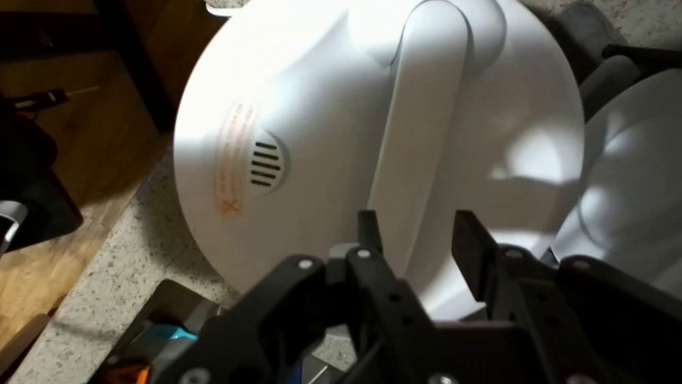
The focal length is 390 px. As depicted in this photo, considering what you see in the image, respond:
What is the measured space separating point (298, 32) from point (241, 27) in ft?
0.102

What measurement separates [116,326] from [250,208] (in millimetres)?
468

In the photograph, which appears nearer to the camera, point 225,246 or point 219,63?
point 219,63

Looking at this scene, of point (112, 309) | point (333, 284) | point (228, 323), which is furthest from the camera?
point (112, 309)

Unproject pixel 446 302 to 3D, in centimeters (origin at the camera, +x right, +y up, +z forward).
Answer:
(6.7, -7.2, 25.5)

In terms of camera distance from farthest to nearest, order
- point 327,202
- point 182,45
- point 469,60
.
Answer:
point 182,45
point 327,202
point 469,60

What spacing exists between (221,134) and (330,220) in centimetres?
8.2

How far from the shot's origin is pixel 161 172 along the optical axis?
1.590 ft

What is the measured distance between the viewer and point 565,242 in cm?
49.1

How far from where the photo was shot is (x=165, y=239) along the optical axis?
20.48 inches

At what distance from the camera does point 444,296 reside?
254 millimetres

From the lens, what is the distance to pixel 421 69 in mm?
187

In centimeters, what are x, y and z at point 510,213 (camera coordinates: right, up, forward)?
(10.1, -1.2, 23.8)

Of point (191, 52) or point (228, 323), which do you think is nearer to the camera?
point (228, 323)

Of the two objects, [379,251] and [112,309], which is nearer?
[379,251]

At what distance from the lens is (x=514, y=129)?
0.223m

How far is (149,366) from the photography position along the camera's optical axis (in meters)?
0.796

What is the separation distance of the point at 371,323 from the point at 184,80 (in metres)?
1.379

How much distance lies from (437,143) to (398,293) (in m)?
0.114

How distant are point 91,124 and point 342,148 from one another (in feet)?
4.432

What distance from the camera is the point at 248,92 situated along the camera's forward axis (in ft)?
0.692

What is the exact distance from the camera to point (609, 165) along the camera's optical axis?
1.481 ft

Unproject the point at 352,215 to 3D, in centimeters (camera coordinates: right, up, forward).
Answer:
(0.6, -1.4, 24.4)
